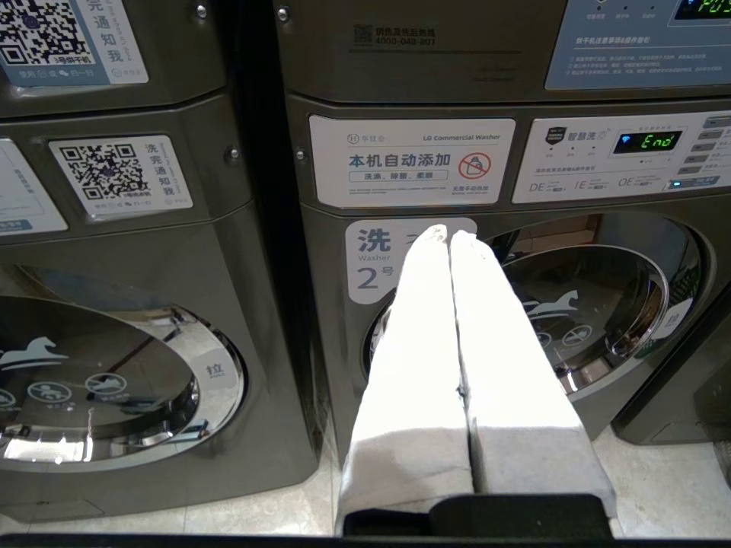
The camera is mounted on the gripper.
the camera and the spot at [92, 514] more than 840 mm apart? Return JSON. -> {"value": true}
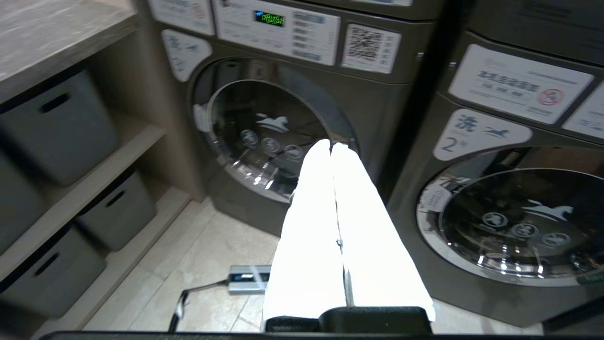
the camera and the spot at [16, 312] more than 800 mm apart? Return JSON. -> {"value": true}
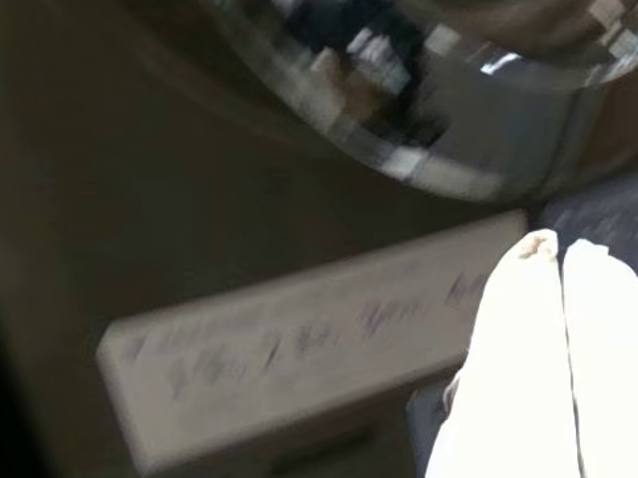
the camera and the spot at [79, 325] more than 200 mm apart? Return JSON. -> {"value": true}
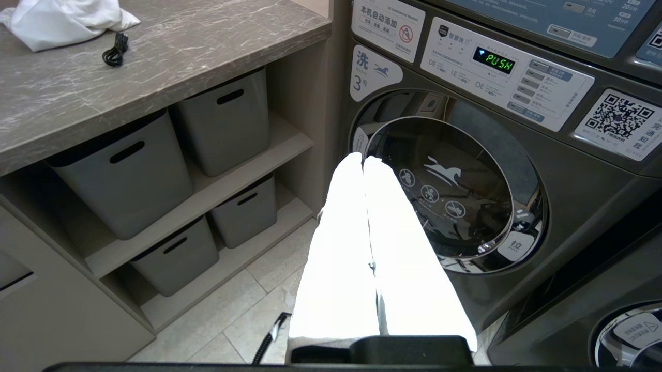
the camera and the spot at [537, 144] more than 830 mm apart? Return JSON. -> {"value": false}
